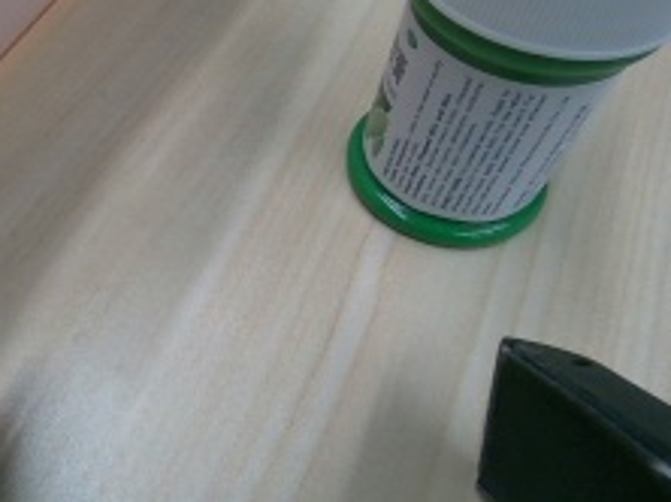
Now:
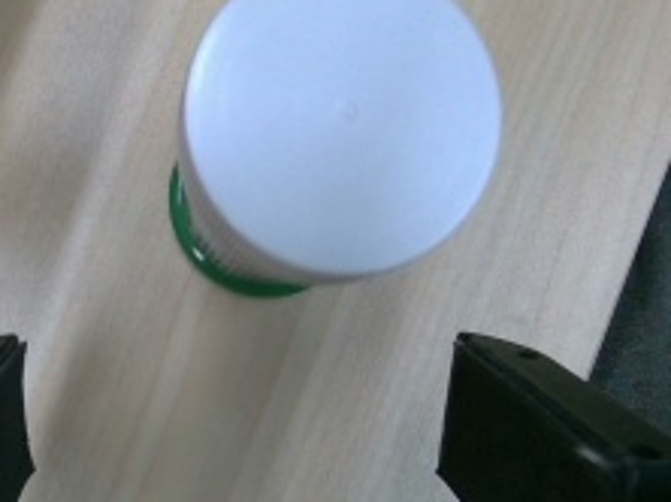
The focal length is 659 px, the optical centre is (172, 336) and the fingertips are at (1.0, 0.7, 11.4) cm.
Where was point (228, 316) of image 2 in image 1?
[415, 264]
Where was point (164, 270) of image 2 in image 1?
[343, 219]
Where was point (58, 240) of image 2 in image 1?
[233, 191]
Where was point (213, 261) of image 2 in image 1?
[397, 206]
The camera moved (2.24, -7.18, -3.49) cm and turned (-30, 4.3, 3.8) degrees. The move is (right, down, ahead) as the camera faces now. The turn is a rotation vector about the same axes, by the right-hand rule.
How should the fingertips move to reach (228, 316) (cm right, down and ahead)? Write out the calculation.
In image 1: (415, 264)
Lens distortion: small
Corrected for the turn = (415, 264) rotated by (30, -4.3, -3.8) degrees = (390, -158)
Parallax in y = -158 − 316 = -474 px
Pixels from centre = -158 − 336 = -494 px
Depth = (focal length × move down − pixels from centre × move ahead) ÷ parallax = (659 × (-7.18) − (-494) × (-3.49)) ÷ (-474) = (-4731.62 − 1724.06) ÷ (-474) = -6455.68 ÷ (-474) = 13.6 cm
Right of the camera = (x − centre x) × depth ÷ focal length = (228 − 172) × 13.6 ÷ 659 = 1.2 cm
Down from the camera = (y − centre y) × depth ÷ focal length = (316 − 336) × 13.6 ÷ 659 = -0.4 cm
Offset = (right, down, depth) − fingertips = (1.2, -0.4, 13.6) − (1.0, 0.7, 11.4) = (0.2, -1.1, 2.2) cm
Between the fingers? no
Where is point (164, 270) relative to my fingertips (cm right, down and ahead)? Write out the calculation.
In image 1: (343, 219)
Lens distortion: small
Corrected for the turn = (343, 219) rotated by (30, -4.3, -3.8) degrees = (307, -225)
Parallax in y = -225 − 270 = -495 px
Pixels from centre = -225 − 336 = -561 px
Depth = (focal length × move down − pixels from centre × move ahead) ÷ parallax = (659 × (-7.18) − (-561) × (-3.49)) ÷ (-495) = (-4731.62 − 1957.89) ÷ (-495) = -6689.51 ÷ (-495) = 13.5 cm
Right of the camera = (x − centre x) × depth ÷ focal length = (164 − 172) × 13.5 ÷ 659 = -0.2 cm
Down from the camera = (y − centre y) × depth ÷ focal length = (270 − 336) × 13.5 ÷ 659 = -1.4 cm
Offset = (right, down, depth) − fingertips = (-0.2, -1.4, 13.5) − (1.0, 0.7, 11.4) = (-1.2, -2.1, 2.1) cm
Between the fingers? no
